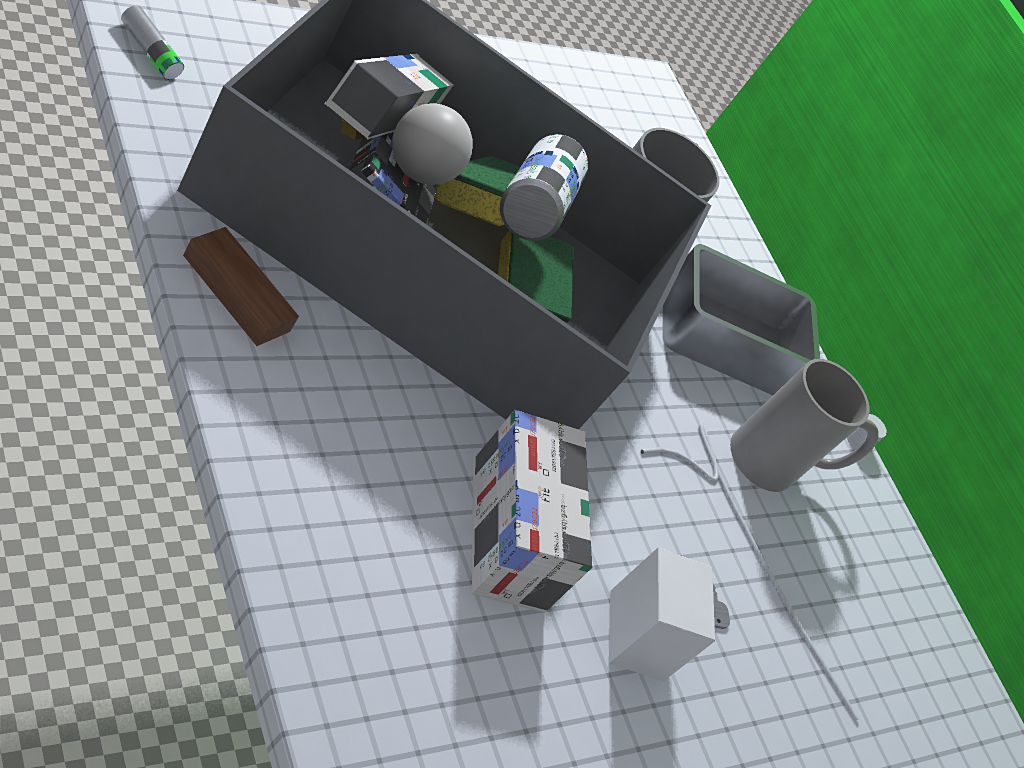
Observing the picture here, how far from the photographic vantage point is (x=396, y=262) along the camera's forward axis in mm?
1083

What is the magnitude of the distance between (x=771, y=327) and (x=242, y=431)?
606 mm

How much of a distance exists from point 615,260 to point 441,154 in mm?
272

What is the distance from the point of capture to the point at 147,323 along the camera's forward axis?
2.063 metres

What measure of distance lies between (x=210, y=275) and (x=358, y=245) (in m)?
0.117

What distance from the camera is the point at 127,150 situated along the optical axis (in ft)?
3.675

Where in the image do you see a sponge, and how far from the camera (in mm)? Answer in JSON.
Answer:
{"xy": [540, 271], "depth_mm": 1225}

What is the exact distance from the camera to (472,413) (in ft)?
3.711

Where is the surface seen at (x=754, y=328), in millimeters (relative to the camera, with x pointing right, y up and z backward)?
(244, 56, -1377)

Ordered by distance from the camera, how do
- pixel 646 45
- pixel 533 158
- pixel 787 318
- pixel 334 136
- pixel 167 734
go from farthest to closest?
pixel 646 45 > pixel 167 734 > pixel 787 318 > pixel 334 136 > pixel 533 158

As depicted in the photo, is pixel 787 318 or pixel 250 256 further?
pixel 787 318

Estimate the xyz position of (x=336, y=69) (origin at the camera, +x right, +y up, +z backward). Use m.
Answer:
(-0.167, 0.299, -1.304)

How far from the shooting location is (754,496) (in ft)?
4.053

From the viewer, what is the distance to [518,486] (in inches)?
39.61

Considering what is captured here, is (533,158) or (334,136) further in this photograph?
(334,136)

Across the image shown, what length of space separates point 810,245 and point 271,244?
75.4 cm

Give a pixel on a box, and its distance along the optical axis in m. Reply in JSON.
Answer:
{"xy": [386, 92], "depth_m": 1.076}

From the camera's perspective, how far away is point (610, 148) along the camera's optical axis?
1251mm

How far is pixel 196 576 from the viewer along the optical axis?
1855 mm
